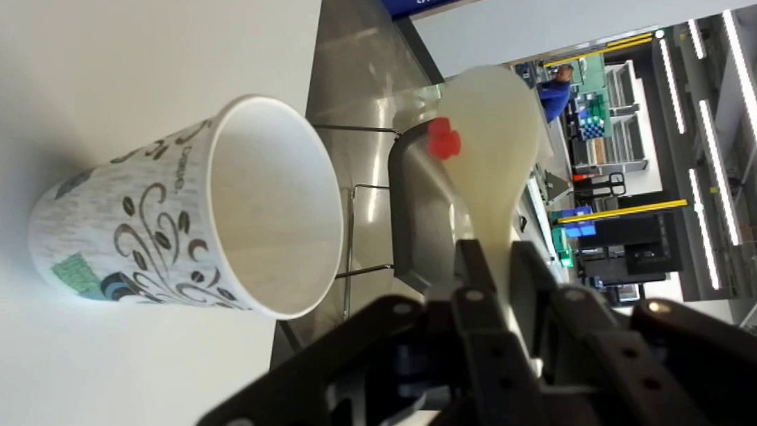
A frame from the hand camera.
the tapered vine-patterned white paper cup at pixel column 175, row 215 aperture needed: 2.7 inches.
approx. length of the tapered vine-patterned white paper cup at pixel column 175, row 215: 5.0 inches.
